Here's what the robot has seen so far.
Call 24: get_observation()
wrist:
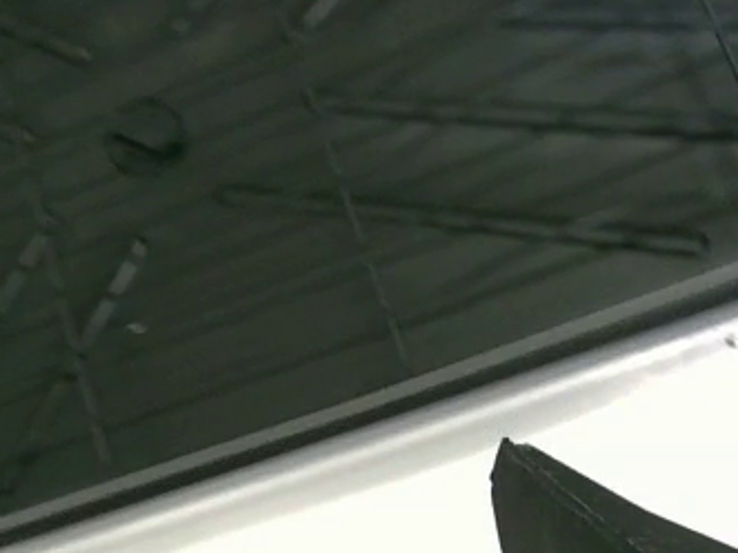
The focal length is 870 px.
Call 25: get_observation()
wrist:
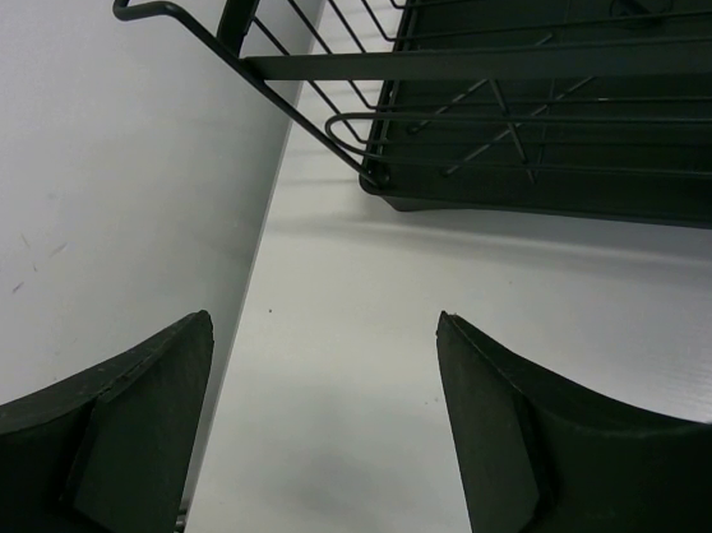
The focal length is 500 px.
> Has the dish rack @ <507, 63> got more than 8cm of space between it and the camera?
yes
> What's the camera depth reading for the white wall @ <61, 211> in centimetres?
approx. 36cm
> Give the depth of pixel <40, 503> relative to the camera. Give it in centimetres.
approx. 7cm
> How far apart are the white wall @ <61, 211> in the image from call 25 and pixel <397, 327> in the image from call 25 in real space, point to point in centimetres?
approx. 26cm
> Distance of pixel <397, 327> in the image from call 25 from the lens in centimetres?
approx. 35cm
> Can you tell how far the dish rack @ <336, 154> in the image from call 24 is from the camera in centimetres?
approx. 36cm
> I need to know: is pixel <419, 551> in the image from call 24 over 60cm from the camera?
no
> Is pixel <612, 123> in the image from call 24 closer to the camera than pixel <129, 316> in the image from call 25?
yes
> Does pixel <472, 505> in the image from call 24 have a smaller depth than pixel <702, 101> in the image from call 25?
no
